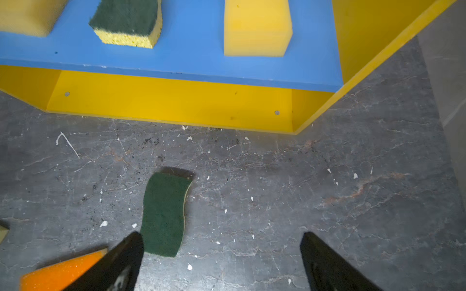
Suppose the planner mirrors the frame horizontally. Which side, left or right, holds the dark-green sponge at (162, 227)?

right

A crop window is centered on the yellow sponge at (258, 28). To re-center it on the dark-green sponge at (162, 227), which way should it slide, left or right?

left

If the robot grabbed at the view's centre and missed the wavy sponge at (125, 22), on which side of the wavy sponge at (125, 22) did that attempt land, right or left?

right

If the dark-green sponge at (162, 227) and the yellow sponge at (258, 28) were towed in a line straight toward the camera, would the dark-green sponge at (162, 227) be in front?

no

